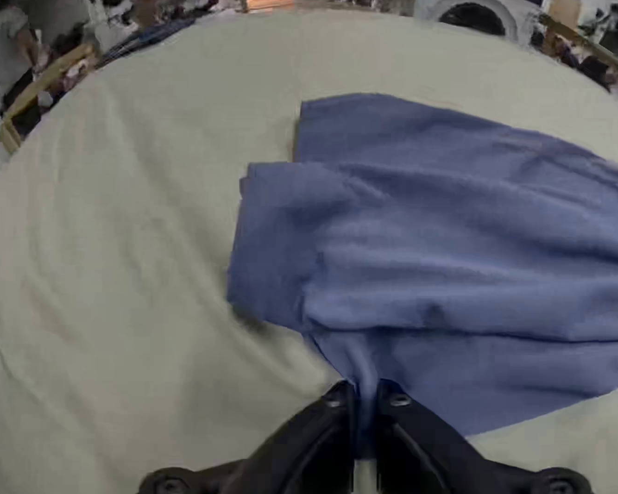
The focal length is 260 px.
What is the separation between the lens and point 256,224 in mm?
126

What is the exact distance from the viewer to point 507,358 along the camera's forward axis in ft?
0.296

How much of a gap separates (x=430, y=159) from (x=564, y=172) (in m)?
0.144

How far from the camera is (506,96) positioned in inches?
9.35

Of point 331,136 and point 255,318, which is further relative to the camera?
point 331,136

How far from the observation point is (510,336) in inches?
3.81

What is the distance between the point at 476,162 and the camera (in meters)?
0.148

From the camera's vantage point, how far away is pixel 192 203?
0.524ft

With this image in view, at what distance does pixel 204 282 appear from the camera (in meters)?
0.130

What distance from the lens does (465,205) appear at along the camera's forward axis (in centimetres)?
12.3

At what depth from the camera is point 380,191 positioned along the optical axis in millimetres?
132

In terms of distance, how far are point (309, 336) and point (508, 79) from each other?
0.460 m

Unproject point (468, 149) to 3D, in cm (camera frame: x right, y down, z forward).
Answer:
(10.7, -7.1, 15.3)

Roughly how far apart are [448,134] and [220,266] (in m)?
0.170

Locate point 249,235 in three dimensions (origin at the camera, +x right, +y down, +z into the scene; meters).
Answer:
(-0.028, -0.006, 0.125)

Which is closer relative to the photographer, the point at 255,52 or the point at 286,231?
the point at 286,231

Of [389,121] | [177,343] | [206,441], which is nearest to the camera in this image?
[206,441]

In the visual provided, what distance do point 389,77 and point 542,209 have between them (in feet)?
0.713

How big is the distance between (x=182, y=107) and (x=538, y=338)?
348 millimetres

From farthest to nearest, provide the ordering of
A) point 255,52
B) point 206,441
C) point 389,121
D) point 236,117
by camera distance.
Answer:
point 255,52
point 236,117
point 389,121
point 206,441

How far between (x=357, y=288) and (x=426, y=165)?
0.094m

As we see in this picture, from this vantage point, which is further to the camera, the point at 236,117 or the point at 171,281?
the point at 236,117

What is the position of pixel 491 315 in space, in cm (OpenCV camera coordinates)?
(8.1, 3.1, 9.6)
